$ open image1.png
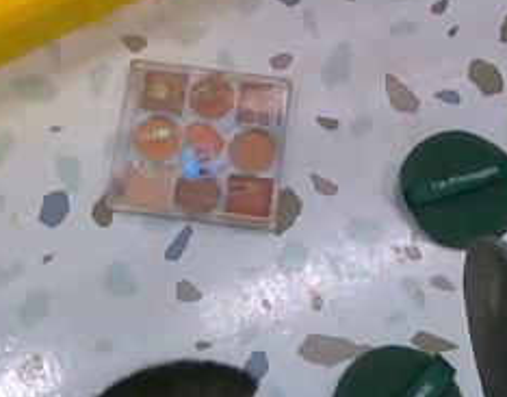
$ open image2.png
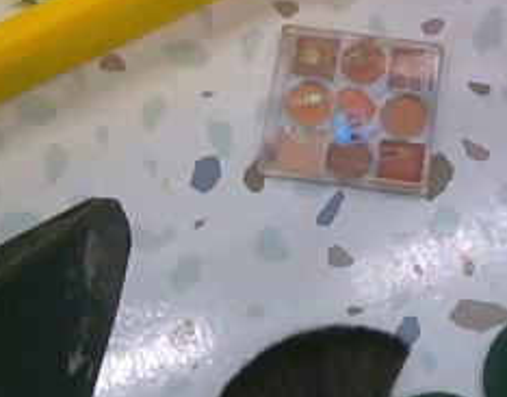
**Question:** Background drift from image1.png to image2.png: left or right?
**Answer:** Right

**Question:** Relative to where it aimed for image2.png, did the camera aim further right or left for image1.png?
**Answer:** Right

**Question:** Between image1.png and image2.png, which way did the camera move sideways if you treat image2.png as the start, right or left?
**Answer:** Right

